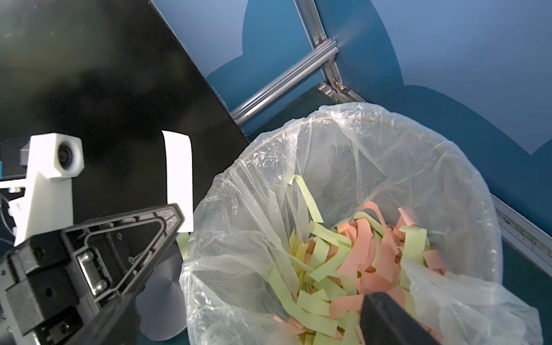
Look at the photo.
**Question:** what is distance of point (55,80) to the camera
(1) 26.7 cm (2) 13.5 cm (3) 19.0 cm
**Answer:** (1) 26.7 cm

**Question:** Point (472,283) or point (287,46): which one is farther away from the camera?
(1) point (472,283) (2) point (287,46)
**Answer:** (2) point (287,46)

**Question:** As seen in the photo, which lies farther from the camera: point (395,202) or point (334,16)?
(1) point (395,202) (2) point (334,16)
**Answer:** (2) point (334,16)

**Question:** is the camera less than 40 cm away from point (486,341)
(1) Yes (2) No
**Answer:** (1) Yes

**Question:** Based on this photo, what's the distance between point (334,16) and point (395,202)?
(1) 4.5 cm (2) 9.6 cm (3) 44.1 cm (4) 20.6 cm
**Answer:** (3) 44.1 cm

